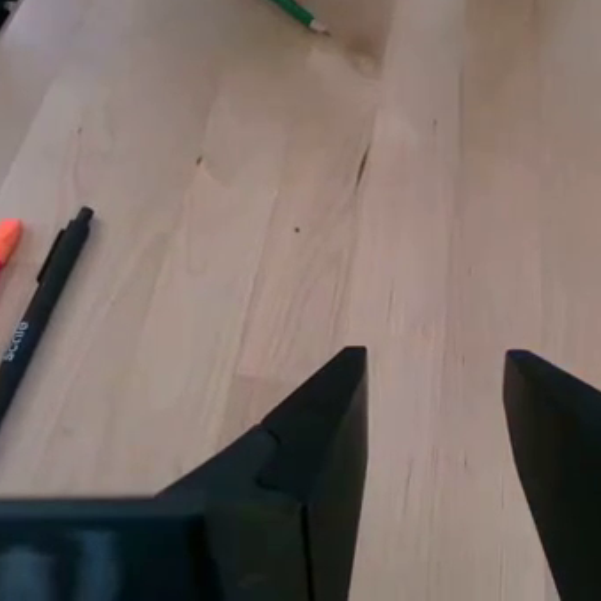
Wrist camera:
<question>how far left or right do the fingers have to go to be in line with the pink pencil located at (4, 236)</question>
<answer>Left by 19.4 centimeters.</answer>
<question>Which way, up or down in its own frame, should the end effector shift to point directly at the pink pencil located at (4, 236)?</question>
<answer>Down.</answer>
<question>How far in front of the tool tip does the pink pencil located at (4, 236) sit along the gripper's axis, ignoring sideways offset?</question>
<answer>17.2 centimeters.</answer>
